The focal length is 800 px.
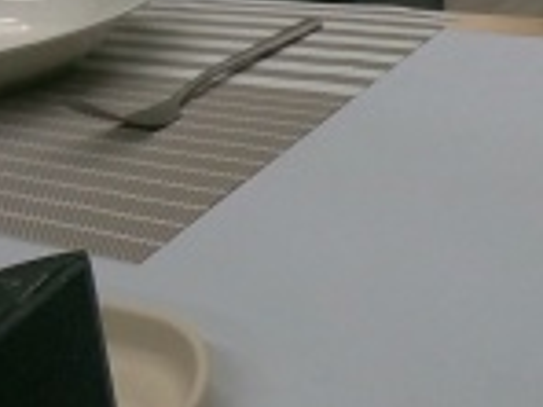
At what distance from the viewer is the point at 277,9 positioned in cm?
53.5

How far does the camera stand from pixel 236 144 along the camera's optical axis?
35.5 centimetres

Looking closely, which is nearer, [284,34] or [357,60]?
[357,60]

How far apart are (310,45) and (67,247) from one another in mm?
215

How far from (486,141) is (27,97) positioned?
24.2 centimetres

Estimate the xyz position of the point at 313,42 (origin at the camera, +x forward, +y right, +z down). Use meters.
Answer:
(0.471, 0.026, -0.091)

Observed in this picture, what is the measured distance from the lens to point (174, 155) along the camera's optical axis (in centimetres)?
35.4

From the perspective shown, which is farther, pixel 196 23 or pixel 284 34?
pixel 196 23

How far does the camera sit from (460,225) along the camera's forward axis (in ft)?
0.874

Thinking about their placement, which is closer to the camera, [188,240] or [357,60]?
[188,240]

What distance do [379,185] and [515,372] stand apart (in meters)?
0.118

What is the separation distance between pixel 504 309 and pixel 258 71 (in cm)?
24.7

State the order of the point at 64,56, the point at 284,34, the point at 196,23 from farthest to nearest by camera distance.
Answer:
the point at 196,23 > the point at 284,34 > the point at 64,56

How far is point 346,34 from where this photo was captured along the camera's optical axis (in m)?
0.472

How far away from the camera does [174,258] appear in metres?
0.279

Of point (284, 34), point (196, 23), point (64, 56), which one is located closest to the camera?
point (64, 56)

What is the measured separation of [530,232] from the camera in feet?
0.834

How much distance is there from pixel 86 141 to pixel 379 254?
0.567ft

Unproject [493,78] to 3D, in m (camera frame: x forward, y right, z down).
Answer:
(0.380, 0.107, -0.061)

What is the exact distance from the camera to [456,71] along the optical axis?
15.62 inches

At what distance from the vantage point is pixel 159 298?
25.8 centimetres

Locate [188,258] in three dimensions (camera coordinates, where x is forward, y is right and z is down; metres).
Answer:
(0.277, -0.026, 0.019)

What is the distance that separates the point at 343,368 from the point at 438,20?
31.8 cm
